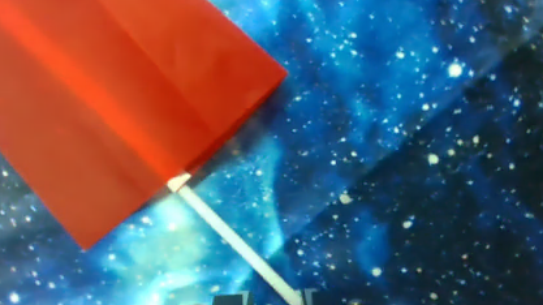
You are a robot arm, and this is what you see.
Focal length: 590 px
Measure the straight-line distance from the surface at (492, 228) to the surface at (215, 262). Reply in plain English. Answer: Close to 13.0 centimeters.
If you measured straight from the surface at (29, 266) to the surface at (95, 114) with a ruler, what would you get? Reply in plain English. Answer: ~7.5 centimeters
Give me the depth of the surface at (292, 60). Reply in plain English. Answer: The depth is 27.6 centimeters.
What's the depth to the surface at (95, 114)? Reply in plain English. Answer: Roughly 27.4 centimeters.
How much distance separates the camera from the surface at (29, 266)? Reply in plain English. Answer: It's 27.3 centimeters away.
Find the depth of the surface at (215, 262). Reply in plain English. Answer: Depth: 27.3 centimeters.
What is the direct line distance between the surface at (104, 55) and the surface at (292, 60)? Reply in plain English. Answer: My estimate is 8.7 centimeters.
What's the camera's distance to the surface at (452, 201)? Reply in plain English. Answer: About 27.4 centimeters from the camera.
